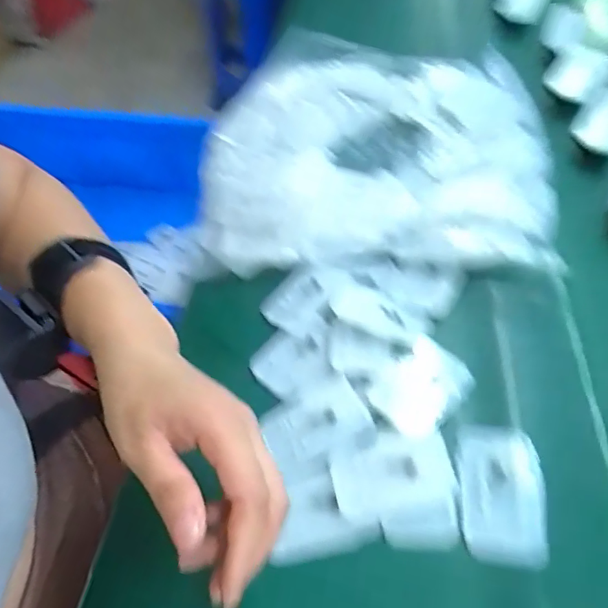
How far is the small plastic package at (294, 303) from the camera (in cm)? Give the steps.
Edge pixels: (302, 269), (302, 338)
True span ≈ 5.5 cm
Span in pixels = 338 − 269 = 69 px
Focal length ≈ 500 px
Depth = focal length × true span / span in pixels = 500 × 5.5 / 69 = 39.9 cm
